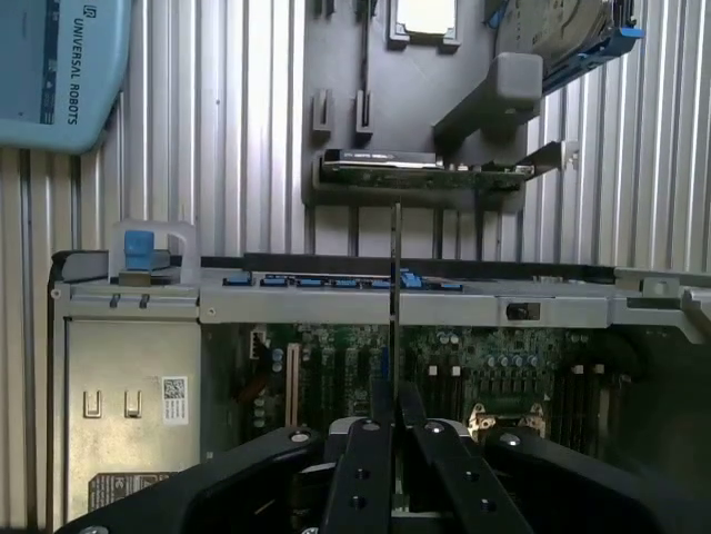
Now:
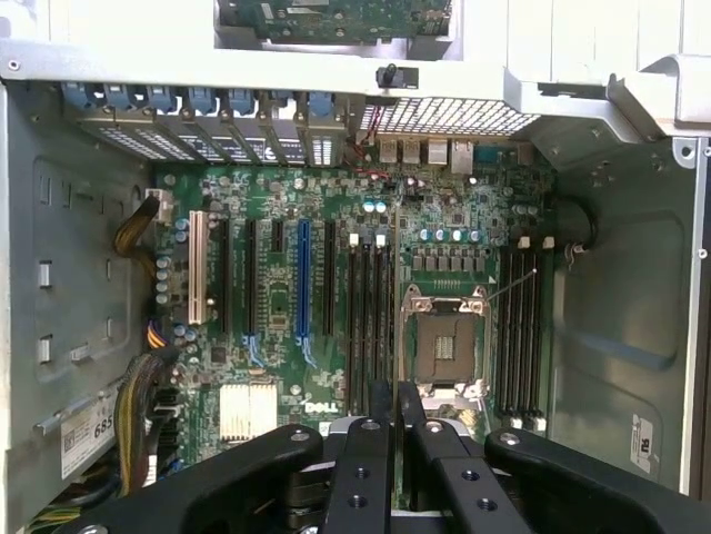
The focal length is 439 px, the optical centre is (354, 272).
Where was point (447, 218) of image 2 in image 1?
[509, 344]
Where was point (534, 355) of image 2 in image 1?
hidden
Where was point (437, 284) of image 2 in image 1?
[499, 401]
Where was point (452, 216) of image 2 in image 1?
[514, 342]
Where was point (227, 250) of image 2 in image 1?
[316, 376]
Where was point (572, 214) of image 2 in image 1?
[621, 347]
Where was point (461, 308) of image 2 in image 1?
[520, 423]
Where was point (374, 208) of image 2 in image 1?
[449, 340]
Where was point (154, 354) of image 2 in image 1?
hidden
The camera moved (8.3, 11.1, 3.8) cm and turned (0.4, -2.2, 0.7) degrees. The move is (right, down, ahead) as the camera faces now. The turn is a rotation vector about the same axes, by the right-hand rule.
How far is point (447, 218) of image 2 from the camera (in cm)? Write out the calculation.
Match in image 1: (509, 344)
Lens distortion: small
With the camera's turn undone = (509, 344) rotated by (-0.4, 2.2, -0.7) degrees = (529, 346)
Disparity in y = 346 − 218 = 128 px
Pixels from centre = 346 − 272 = 74 px
Depth = (focal length × move down − pixels from centre × move ahead) ÷ disparity = (439 × 11.1 − 74 × 3.8) ÷ 128 = (4872.9 − 281.2) ÷ 128 = 4591.7 ÷ 128 = 35.9 cm
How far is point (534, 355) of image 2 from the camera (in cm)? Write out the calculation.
Match in image 1: hidden, so can't triangulate
Depth ≈ 36.7 cm
